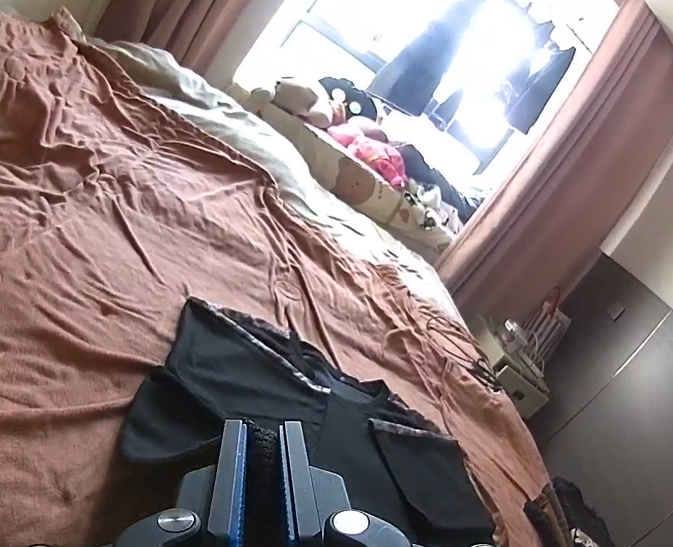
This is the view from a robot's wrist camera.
<question>What's the z-distance of the spot at pixel (x=381, y=287) from the camera? Measure in metres.</question>
<answer>1.21 m</answer>
<question>Quick one: the spot at pixel (x=466, y=203) nearer the lens than the spot at pixel (x=310, y=323)? Reply YES or NO.</question>
<answer>NO</answer>
<question>dist the spot at pixel (x=354, y=467) to the spot at pixel (x=293, y=176)? Measure in metres.</question>
<answer>0.99 m</answer>
